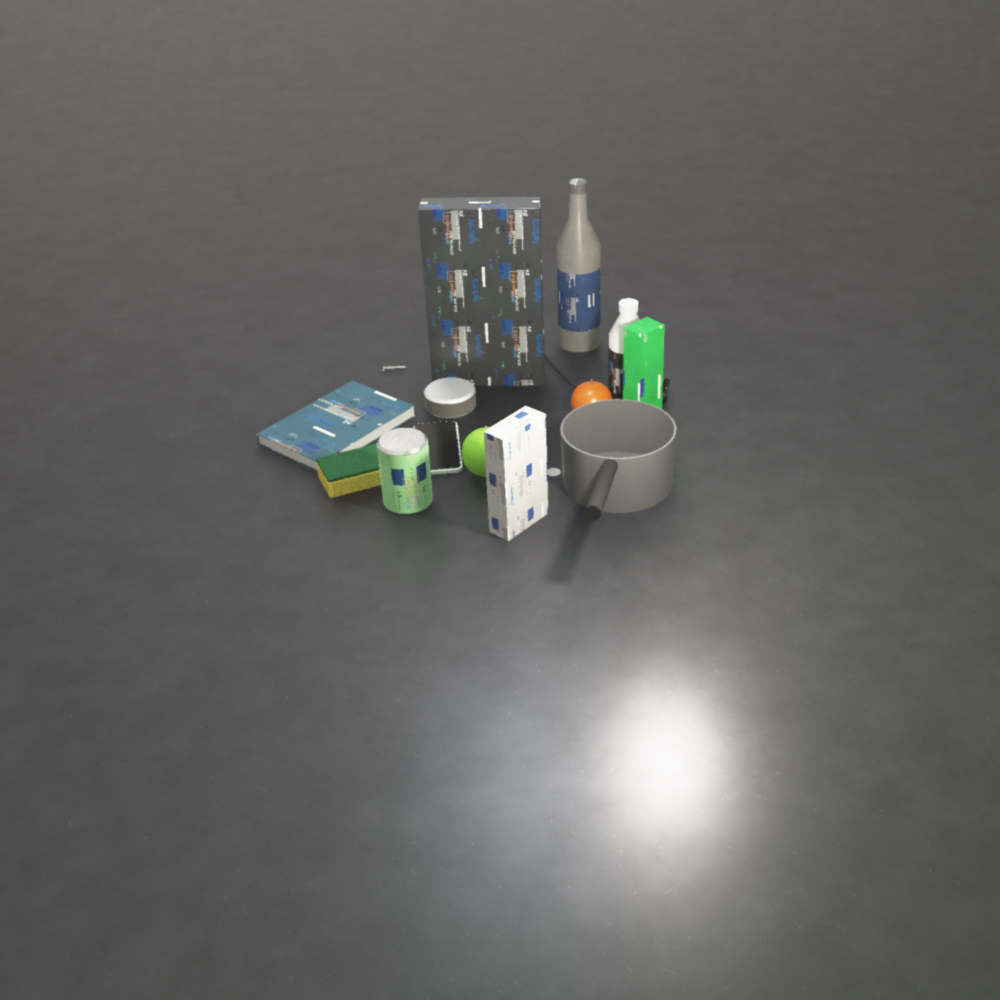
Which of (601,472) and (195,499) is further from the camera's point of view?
(195,499)

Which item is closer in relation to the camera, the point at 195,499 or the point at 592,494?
the point at 592,494

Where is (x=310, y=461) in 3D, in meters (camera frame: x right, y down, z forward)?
(-0.296, -0.060, 2.015)

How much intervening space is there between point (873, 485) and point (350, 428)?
817 millimetres

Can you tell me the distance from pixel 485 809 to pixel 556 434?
794mm

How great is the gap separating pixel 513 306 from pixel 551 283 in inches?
17.30

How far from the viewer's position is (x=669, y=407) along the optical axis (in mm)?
2125

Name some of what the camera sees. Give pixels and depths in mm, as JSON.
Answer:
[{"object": "bottle", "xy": [578, 276], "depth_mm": 2217}, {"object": "can", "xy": [450, 398], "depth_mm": 2111}]

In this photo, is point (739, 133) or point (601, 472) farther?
point (739, 133)

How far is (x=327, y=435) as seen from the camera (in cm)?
206.3

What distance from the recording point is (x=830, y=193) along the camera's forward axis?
2867mm

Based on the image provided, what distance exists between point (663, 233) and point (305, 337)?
0.821m

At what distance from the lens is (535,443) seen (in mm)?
1800

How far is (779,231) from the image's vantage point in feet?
8.873

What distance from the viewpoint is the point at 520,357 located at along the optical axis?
7.140 feet

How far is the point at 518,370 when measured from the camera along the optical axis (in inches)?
86.25

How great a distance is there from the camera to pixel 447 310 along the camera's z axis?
2.138 m

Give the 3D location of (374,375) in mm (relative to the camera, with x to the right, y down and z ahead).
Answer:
(-220, -218, 2261)
